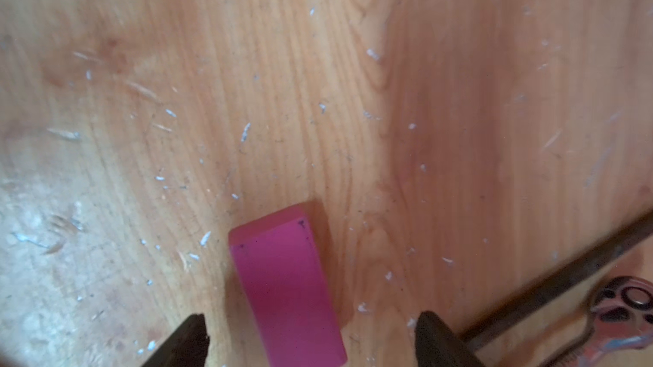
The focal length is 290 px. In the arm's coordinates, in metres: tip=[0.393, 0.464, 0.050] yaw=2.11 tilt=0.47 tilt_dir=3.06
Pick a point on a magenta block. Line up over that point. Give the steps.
Magenta block: pixel (274, 251)
Spot straight below the gripper: (306, 311)
Offset right in the image ~ -0.012 m
Offset up in the image ~ 0.022 m
Image right, in the arm's axes = (cos(yaw), sin(yaw)) = (cos(2.11), sin(2.11)) = (-0.513, 0.858)
Image up, in the arm's axes = (-sin(yaw), cos(yaw)) = (-0.858, -0.513)
Move = offset right * image right + offset up * image up = -0.012 * (-0.513, 0.858) + 0.022 * (-0.858, -0.513) = (-0.013, -0.022) m
Target = tip + move = (0.393, 0.464) + (-0.013, -0.022) = (0.380, 0.442) m
Length of the move = sqrt((-0.013)**2 + (-0.022)**2) = 0.026 m
Lined up before moving (within 0.02 m)? 0.026 >= 0.02, so no
